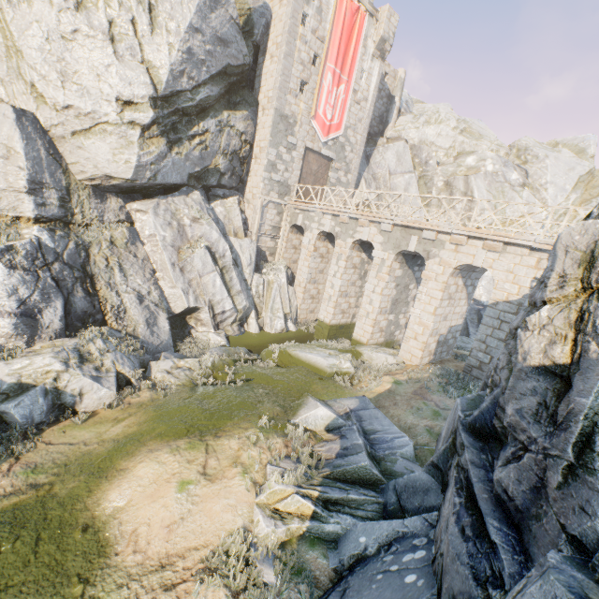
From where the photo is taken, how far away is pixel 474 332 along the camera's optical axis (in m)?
23.7

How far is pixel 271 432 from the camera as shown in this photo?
28.0ft

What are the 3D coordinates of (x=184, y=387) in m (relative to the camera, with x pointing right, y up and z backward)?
(-4.32, -3.30, -11.28)

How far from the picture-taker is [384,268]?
15.9 m

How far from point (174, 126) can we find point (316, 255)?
1094cm

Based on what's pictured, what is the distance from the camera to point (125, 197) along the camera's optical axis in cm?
1583

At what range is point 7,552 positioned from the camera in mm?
5668

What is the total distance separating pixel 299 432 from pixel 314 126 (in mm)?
20161

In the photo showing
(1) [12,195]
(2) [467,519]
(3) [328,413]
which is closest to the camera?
(2) [467,519]

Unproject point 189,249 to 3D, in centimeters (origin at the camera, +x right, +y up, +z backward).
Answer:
(-597, 272, -1627)

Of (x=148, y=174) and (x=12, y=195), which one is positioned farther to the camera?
(x=148, y=174)

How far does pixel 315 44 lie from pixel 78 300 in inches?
809

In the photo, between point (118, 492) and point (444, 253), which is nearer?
point (118, 492)

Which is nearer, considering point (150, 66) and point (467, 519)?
point (467, 519)

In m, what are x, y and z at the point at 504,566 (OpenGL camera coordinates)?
(2.22, -2.89, -3.24)

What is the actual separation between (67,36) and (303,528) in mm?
20059

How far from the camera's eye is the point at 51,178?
42.5ft

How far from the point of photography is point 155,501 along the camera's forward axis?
6.59 meters

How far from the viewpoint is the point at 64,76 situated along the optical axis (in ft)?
42.8

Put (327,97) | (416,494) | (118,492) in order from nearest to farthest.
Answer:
(416,494)
(118,492)
(327,97)

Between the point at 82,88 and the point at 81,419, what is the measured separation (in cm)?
1399

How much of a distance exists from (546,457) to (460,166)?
32.4m

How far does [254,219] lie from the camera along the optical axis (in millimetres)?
20766
